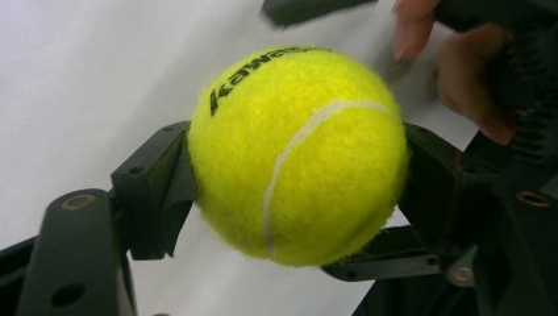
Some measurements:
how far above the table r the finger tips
60 mm
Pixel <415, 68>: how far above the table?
0 mm
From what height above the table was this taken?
164 mm
